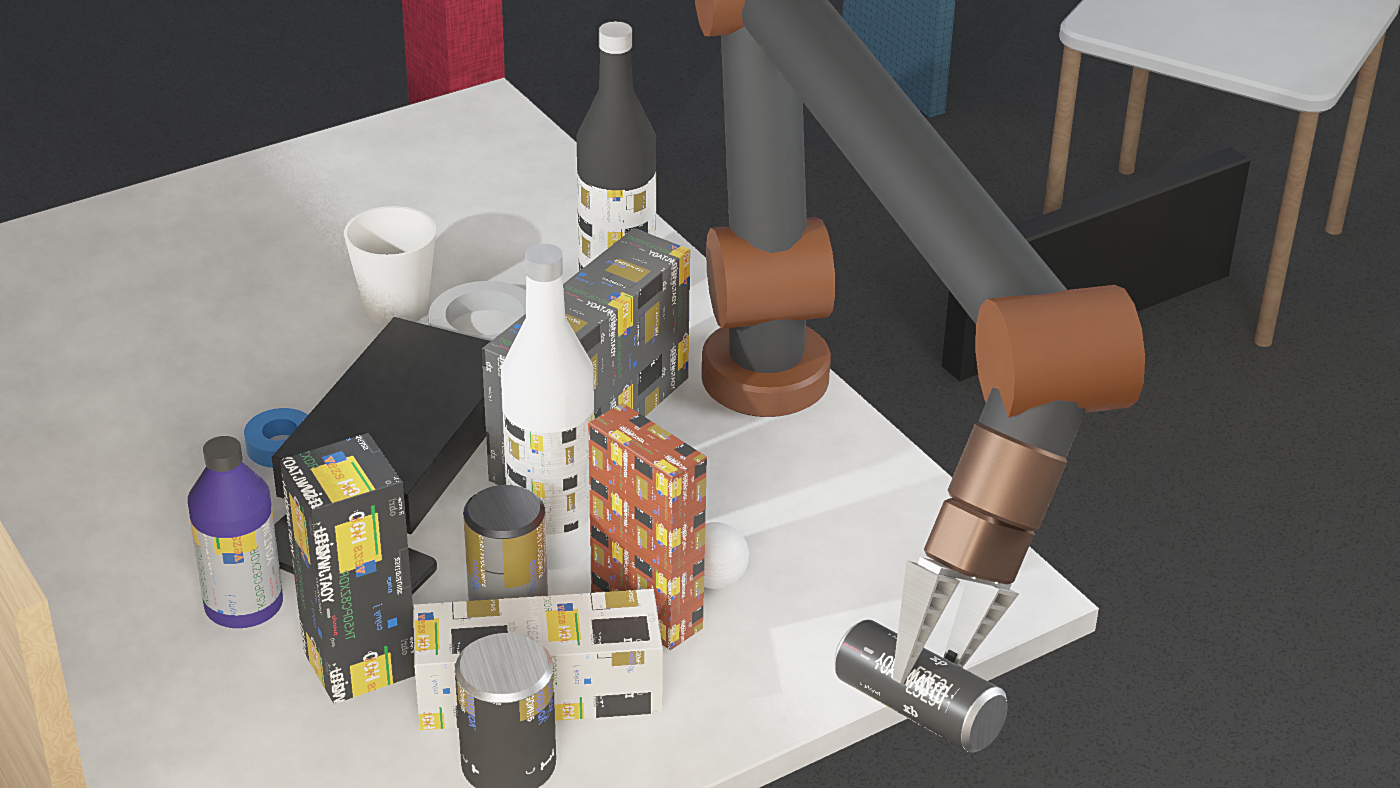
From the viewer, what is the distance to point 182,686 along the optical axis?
185.8 centimetres

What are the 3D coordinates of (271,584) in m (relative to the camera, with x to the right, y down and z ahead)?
(-0.355, 0.158, 1.906)

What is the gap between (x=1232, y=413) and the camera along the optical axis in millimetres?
3552

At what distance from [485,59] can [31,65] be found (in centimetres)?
148.3

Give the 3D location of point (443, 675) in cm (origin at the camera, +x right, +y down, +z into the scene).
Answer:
(-20.0, 21.9, 178.9)

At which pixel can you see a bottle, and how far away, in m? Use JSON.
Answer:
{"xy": [550, 410], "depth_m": 1.872}

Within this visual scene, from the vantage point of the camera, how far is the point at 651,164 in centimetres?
218.9

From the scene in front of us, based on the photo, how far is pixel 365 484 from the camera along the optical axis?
1.744 m

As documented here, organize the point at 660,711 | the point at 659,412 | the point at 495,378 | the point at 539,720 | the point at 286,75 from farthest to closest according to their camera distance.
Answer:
the point at 286,75
the point at 659,412
the point at 495,378
the point at 660,711
the point at 539,720

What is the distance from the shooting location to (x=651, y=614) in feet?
5.999

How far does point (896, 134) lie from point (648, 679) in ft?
1.566

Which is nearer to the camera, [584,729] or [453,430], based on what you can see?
[584,729]

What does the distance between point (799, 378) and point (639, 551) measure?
340mm

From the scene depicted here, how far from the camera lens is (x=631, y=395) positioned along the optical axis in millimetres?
2109

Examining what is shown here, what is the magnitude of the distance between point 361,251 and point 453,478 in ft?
0.877

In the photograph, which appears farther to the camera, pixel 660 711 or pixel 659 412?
pixel 659 412

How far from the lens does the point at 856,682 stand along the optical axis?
176.3 centimetres

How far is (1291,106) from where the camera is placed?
343.4cm
